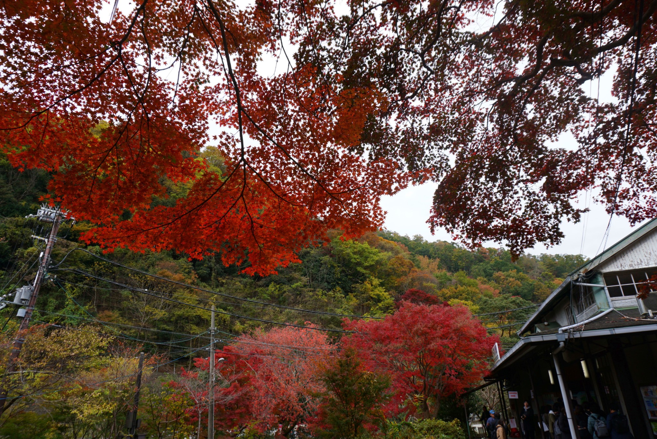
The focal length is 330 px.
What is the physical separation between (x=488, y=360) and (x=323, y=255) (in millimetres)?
18369

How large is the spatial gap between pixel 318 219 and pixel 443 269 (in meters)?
44.4

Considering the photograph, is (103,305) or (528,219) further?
(103,305)

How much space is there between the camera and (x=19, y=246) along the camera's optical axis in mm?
19984

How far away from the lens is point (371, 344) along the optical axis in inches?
599

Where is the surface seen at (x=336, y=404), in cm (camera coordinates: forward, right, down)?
(768, 19, 436)

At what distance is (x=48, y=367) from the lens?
11523mm

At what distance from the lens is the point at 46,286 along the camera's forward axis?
2006cm

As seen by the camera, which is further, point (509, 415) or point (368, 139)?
point (509, 415)

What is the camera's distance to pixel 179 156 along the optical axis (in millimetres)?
5051

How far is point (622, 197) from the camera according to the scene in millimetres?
5188

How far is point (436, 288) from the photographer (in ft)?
117

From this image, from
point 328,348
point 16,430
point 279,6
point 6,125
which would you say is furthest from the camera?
point 328,348

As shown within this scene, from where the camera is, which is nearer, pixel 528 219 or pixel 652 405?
pixel 528 219

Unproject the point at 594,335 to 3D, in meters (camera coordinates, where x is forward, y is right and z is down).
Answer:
(6.02, 4.92, 2.15)

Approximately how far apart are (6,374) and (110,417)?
4932 millimetres

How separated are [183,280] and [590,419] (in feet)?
76.8

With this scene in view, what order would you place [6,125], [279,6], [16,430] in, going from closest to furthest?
[6,125], [279,6], [16,430]

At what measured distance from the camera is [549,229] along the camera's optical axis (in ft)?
16.9

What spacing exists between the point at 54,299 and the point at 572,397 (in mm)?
25036

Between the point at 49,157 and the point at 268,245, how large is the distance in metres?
3.21

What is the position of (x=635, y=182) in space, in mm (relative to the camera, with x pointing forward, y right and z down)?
(5012, 4718, -565)

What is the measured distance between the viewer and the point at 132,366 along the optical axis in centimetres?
1420
